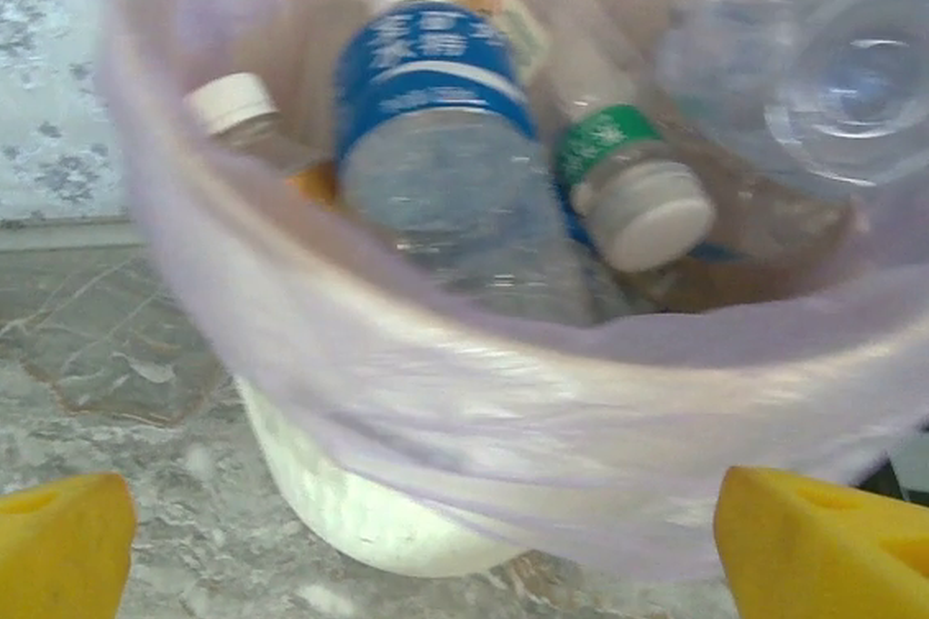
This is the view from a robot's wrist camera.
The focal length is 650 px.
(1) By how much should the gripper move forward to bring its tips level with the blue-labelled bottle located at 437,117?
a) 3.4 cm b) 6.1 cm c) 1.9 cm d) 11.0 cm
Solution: d
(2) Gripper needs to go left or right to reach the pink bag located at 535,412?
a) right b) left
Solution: a
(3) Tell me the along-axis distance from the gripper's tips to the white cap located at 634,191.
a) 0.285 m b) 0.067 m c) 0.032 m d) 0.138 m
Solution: d
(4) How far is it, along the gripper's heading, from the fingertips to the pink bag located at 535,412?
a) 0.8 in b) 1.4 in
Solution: b
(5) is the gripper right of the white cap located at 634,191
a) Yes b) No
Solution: b
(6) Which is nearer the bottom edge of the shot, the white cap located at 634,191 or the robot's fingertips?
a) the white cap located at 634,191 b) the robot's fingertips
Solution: b
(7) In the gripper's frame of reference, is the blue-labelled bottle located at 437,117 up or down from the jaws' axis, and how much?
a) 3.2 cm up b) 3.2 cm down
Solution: a
